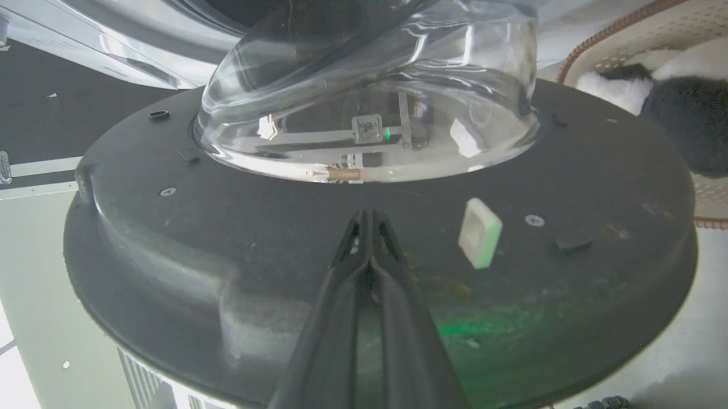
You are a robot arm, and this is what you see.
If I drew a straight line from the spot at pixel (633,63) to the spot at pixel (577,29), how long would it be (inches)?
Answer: 4.7 inches.
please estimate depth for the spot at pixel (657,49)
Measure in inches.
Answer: 13.0 inches.
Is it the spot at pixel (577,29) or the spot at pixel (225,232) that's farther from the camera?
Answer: The spot at pixel (577,29).
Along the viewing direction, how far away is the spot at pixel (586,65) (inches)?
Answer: 15.2 inches.
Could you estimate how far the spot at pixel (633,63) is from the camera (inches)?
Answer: 14.3 inches.
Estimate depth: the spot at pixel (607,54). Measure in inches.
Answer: 14.2 inches.
